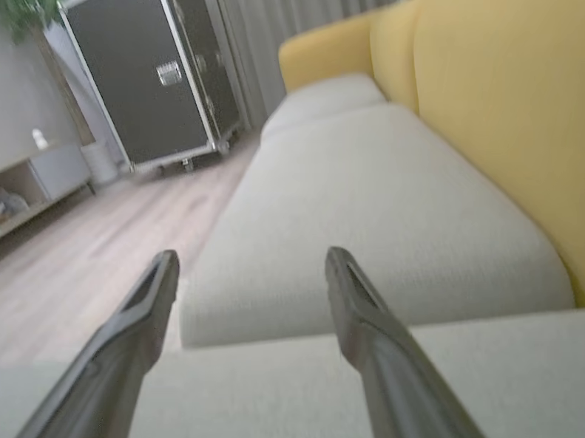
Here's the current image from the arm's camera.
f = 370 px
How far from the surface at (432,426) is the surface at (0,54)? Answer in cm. 363 cm
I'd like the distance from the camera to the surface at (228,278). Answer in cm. 57 cm
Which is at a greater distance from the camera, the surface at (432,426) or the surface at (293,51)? the surface at (293,51)
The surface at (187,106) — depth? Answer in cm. 243 cm
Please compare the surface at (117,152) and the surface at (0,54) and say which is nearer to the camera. the surface at (0,54)
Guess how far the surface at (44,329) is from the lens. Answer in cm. 120 cm
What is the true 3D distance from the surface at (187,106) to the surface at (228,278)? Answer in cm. 215 cm
